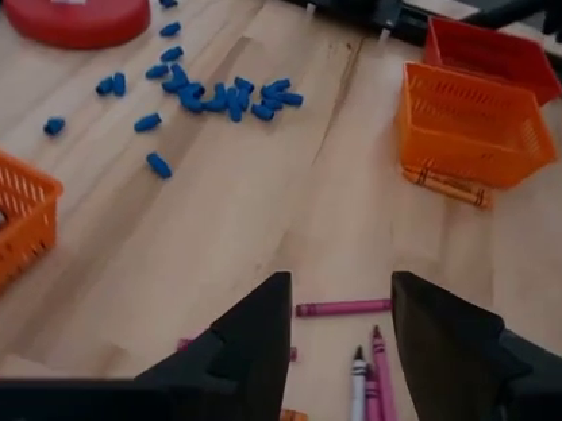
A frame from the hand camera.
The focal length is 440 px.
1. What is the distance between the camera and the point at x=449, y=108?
19.3 inches from the camera.
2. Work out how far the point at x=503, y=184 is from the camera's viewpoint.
Its depth is about 17.1 inches.
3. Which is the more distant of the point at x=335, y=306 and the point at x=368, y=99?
The point at x=368, y=99 is further.
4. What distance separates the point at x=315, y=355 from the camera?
Its depth is about 12.0 inches.
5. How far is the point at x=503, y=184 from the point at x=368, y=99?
7.0 inches or so.
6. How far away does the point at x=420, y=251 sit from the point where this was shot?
I'd say 14.8 inches.
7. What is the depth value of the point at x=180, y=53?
Its depth is about 19.4 inches.
